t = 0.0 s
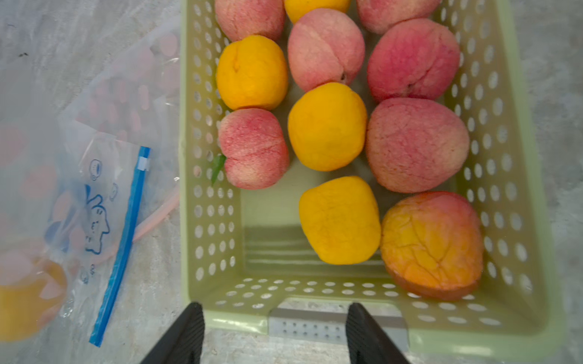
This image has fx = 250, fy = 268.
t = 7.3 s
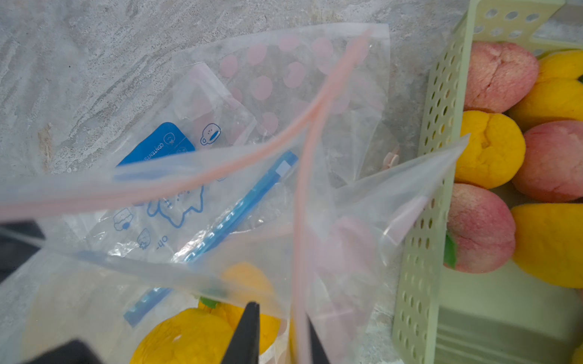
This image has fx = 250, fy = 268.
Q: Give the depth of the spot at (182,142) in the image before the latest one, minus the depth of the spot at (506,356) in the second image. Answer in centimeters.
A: -4.7 centimeters
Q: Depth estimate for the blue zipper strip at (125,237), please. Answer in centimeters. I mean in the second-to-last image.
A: Approximately 29.3 centimeters
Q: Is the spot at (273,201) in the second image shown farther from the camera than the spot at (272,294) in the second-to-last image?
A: Yes
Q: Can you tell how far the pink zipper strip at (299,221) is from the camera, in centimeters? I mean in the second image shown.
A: Approximately 25.9 centimeters
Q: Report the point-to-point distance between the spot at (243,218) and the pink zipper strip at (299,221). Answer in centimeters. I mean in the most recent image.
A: Approximately 5.8 centimeters
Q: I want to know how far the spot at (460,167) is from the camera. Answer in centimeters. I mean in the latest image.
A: Approximately 22.1 centimeters
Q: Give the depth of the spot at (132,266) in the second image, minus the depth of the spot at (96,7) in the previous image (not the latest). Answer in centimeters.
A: -9.9 centimeters
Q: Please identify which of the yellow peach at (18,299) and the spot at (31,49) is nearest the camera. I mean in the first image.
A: The yellow peach at (18,299)
